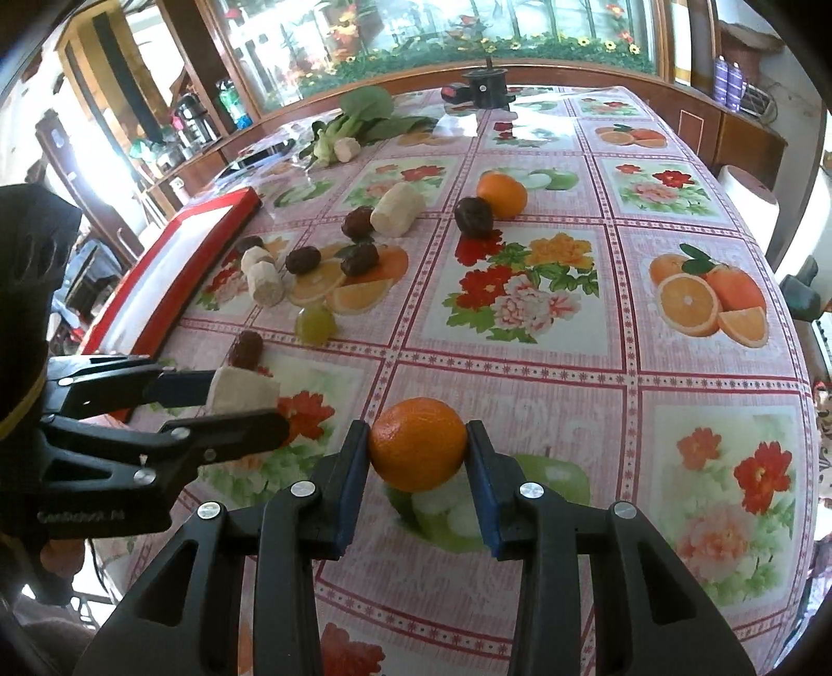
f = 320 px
Is it correct to say that the dark round fruit at (472, 212) sits nearer to the camera than the orange at (420, 437)?
no

Starting a slow upward pan at the bottom of the picture, which would a viewer see before the other: the dark round fruit at (472, 212) or the green grape at (316, 327)?
the green grape

If this photo were printed on clear film and viewed from the back, would the green grape at (316, 327) be on the left or right of the dark round fruit at (472, 212)?
right

Stretching a string straight from the camera to each, which of the green grape at (316, 327) or the orange at (420, 437) needs more string?
the green grape

If this photo is mirrored horizontally, which side of the green grape at (316, 327) will the dark round fruit at (472, 212) be on, left or right?
left

If you swept your eyes down from the top edge of the picture, which of the green grape at (316, 327) or the dark round fruit at (472, 212) would you come to first?
the dark round fruit

